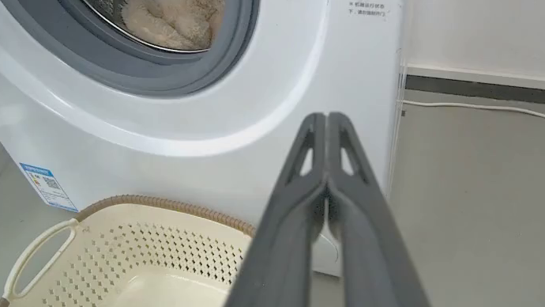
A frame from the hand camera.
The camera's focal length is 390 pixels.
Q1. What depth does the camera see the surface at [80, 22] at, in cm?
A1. 52.3

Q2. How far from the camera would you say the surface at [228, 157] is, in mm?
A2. 484

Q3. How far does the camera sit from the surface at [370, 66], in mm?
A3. 326

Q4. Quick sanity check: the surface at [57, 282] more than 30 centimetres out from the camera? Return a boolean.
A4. true

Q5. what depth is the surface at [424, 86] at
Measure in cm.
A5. 91.9

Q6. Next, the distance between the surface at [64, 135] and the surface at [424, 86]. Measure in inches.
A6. 30.1

